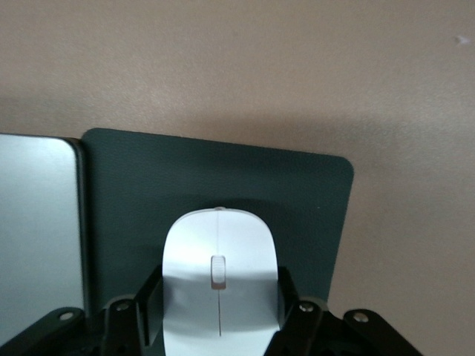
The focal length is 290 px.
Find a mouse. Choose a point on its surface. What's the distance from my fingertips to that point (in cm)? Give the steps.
Where the fingertips would meet: at (221, 289), depth ≈ 16.4 cm
Mouse: at (220, 252), depth ≈ 14.3 cm
Ahead = object depth − fingertip depth = 14.3 − 16.4 = -2.1 cm
Right of the fingertips ≈ 0.1 cm
Down from the fingertips ≈ -2.7 cm
Distance = √(ahead² + right² + down²) = √((-2.1)² + 0.1² + (-2.7)²) = 3.4 cm
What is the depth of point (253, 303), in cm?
14.3
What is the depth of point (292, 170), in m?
0.17
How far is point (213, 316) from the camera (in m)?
0.14
